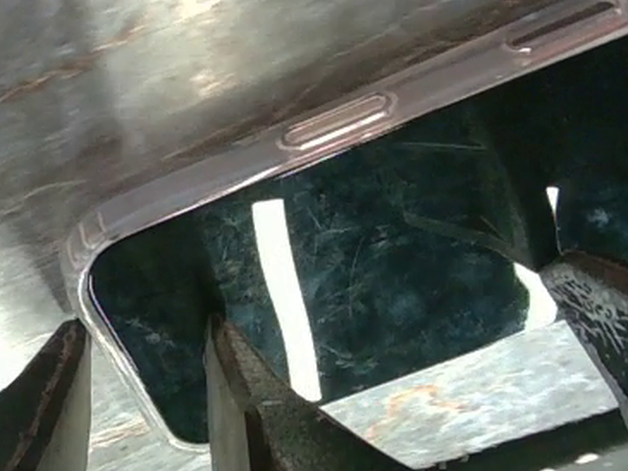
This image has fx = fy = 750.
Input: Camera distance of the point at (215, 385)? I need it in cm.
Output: Around 12.4 cm.
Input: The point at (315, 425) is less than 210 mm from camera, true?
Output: yes
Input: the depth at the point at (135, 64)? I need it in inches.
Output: About 4.7 in.
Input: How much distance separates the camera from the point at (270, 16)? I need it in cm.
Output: 12.5 cm, roughly.
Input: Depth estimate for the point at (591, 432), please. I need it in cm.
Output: Estimated at 26.7 cm.
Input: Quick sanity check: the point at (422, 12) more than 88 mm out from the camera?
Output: yes
